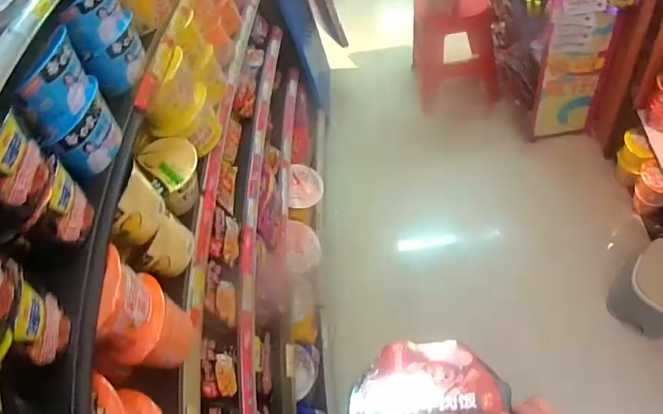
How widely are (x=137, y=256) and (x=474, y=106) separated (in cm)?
149.5

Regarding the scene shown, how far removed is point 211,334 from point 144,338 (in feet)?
0.894

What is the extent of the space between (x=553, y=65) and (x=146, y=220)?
1.321 meters

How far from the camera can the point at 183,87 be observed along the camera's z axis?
838mm

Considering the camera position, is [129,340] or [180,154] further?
[180,154]

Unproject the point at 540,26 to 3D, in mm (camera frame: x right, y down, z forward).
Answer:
(654, -611, 1289)

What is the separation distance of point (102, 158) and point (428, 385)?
0.549 meters

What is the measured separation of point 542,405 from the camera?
414mm

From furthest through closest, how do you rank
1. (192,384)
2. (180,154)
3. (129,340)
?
(180,154) → (192,384) → (129,340)

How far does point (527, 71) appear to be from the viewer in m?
1.512

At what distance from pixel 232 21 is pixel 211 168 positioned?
445 mm

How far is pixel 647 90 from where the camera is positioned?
1187 mm

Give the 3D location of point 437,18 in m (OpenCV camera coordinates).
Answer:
(0.352, -0.689, 1.510)

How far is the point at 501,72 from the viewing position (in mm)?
1683

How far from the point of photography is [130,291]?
0.586 meters

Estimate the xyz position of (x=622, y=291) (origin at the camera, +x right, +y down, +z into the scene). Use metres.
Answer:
(0.932, 0.275, 1.231)

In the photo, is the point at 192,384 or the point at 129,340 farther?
the point at 192,384

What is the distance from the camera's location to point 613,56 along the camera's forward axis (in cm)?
124.7

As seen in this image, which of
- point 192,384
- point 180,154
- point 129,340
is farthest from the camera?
point 180,154

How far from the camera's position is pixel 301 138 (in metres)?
1.727

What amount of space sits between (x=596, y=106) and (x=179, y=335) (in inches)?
61.09

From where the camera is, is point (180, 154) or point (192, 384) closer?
point (192, 384)

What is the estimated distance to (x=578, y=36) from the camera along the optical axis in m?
1.191
